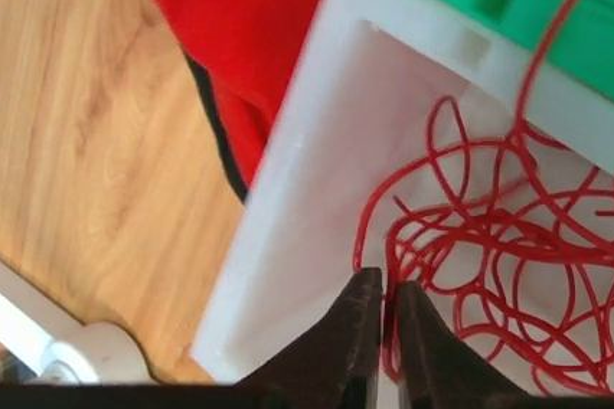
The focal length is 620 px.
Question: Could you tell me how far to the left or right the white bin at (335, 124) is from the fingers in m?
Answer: left: 0.013 metres

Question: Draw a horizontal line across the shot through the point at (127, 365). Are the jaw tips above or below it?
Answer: above

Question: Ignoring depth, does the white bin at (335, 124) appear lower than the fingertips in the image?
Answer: no

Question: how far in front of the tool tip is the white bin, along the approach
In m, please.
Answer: 0.027 metres

